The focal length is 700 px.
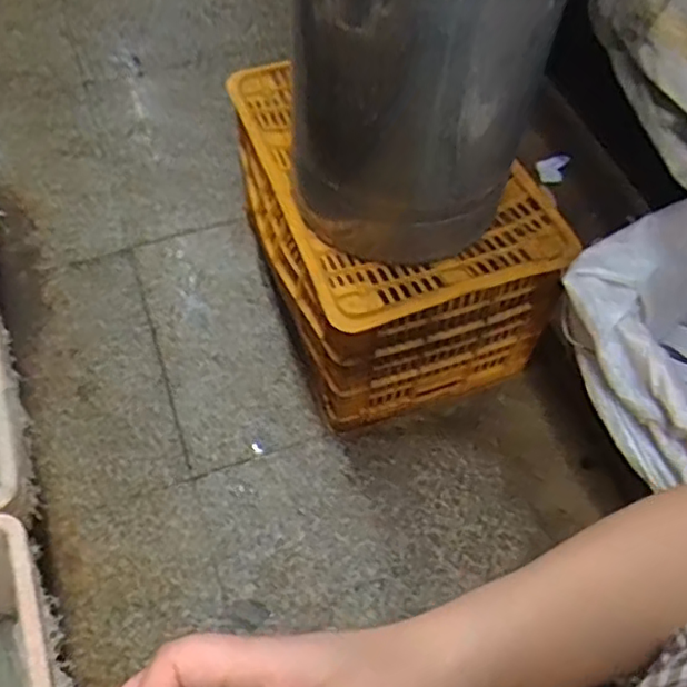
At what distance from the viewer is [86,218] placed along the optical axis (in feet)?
5.882

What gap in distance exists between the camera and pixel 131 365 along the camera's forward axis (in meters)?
1.540

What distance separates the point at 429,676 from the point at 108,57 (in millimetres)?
2276

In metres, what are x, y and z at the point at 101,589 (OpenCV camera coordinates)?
(-0.443, 0.451, 1.284)

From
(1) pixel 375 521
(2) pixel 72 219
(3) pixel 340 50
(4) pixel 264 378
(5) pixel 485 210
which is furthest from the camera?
(2) pixel 72 219

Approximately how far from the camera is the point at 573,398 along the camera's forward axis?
4.993ft

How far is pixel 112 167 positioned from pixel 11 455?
1.174 metres

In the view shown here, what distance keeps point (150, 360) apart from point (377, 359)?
562 millimetres

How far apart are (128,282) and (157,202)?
26.4 cm

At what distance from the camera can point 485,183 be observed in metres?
1.191

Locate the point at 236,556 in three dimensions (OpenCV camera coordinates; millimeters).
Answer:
(-202, 401, 1322)

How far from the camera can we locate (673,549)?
0.342m

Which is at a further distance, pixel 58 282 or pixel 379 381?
pixel 58 282

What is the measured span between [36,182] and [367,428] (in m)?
1.135

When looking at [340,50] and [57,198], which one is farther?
[57,198]

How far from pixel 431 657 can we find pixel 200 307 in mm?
1441

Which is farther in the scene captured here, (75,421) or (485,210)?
(75,421)

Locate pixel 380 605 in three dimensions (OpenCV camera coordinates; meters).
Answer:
(0.068, 0.480, 1.287)

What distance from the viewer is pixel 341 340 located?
1.187m

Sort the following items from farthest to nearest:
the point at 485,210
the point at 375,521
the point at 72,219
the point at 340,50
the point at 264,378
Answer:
the point at 72,219 > the point at 264,378 > the point at 375,521 > the point at 485,210 > the point at 340,50

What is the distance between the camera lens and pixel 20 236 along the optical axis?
1.761 meters

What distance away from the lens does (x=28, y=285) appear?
5.465ft

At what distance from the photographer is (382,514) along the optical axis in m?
1.389
